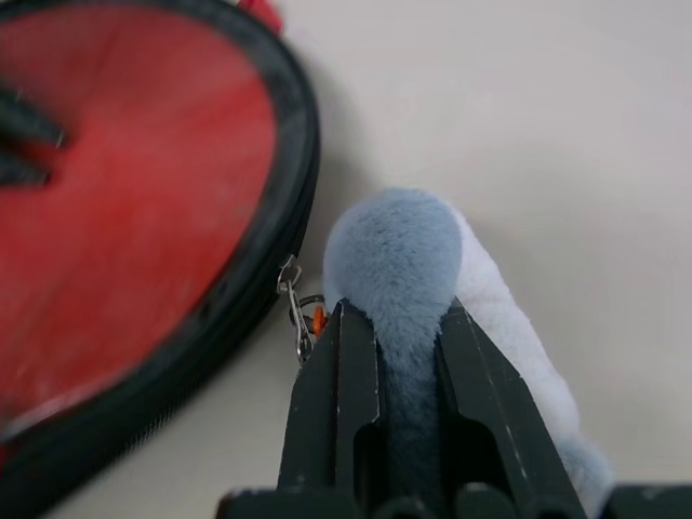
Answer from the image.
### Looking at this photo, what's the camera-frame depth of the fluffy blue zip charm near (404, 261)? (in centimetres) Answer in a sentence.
The fluffy blue zip charm near (404, 261) appears at a camera distance of 8.1 centimetres.

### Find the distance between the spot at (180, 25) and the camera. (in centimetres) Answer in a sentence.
In camera coordinates, the spot at (180, 25) has a depth of 18.3 centimetres.

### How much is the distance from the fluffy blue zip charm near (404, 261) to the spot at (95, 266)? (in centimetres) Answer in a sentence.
Going straight from the fluffy blue zip charm near (404, 261) to the spot at (95, 266) covers 11.0 centimetres.

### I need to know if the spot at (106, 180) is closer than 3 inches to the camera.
No.

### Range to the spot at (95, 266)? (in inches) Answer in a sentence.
The distance between the lens and the spot at (95, 266) is 5.5 inches.

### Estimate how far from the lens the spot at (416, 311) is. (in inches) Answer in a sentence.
Along the camera's viewing axis, the spot at (416, 311) is 3.0 inches out.

